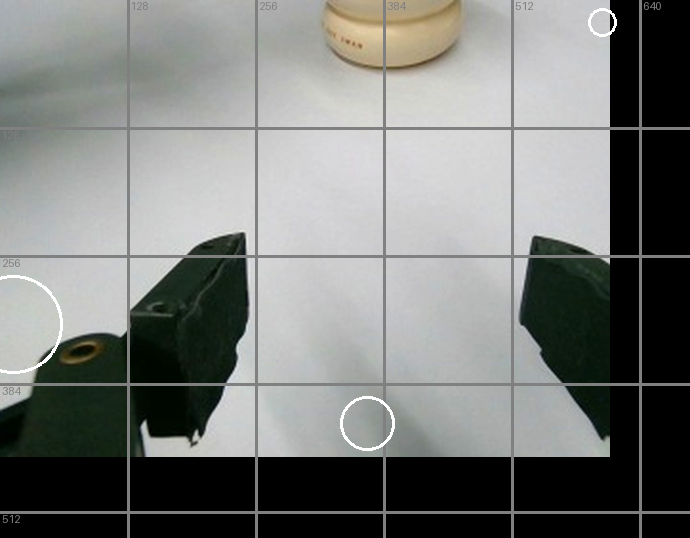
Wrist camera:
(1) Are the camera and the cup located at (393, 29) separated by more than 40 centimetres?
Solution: No
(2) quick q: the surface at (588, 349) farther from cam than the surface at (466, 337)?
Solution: No
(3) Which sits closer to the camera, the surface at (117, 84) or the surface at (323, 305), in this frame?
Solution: The surface at (323, 305)
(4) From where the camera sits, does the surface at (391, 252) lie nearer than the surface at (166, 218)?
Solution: Yes
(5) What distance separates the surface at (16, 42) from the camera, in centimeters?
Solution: 40.6 centimetres
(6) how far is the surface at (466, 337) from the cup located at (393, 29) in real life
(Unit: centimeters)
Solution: 20.4 centimetres
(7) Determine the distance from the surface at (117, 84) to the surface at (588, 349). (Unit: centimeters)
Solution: 35.3 centimetres
